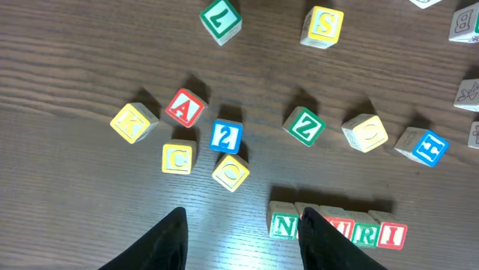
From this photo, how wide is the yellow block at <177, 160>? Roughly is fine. A gripper closing on the yellow block at <177, 160> needs an opening of about 3cm.
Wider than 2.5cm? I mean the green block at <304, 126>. yes
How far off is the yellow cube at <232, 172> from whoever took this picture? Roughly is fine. The estimated depth of the yellow cube at <232, 172> from the camera is 25cm.
